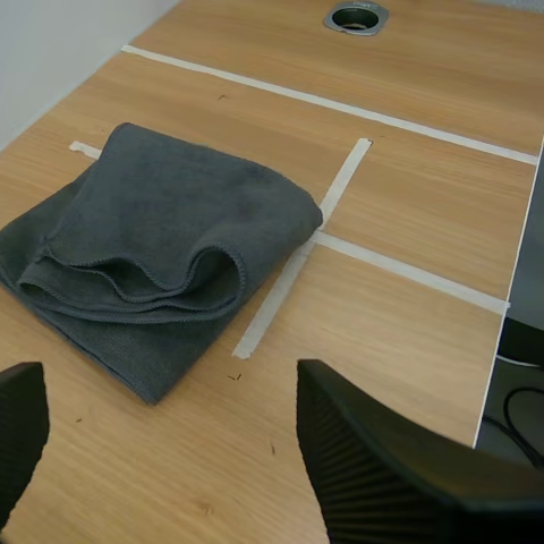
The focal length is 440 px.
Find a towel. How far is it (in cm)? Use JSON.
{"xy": [152, 249], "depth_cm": 32.3}
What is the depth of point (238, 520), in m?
0.238
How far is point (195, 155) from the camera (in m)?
0.356
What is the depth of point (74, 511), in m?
0.244
